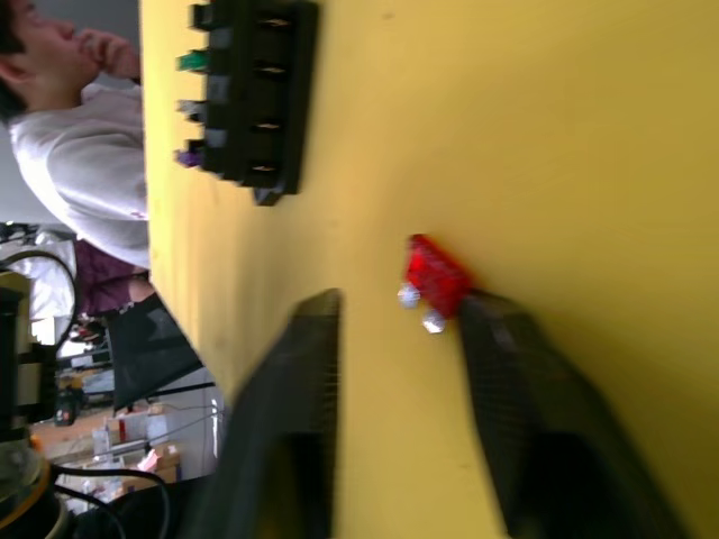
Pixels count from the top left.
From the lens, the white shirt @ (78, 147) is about 82 centimeters away.
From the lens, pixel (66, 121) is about 84 centimeters away.
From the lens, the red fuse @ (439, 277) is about 10 centimeters away.
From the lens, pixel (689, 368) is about 6 centimeters away.
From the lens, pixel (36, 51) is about 81 centimeters away.
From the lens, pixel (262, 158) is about 15 centimeters away.
